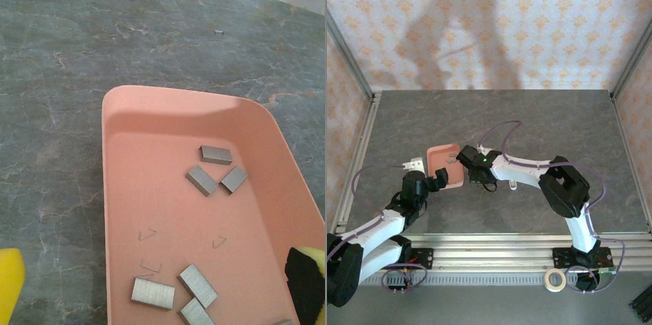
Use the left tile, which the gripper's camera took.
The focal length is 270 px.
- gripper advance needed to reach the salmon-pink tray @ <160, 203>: 88 mm.
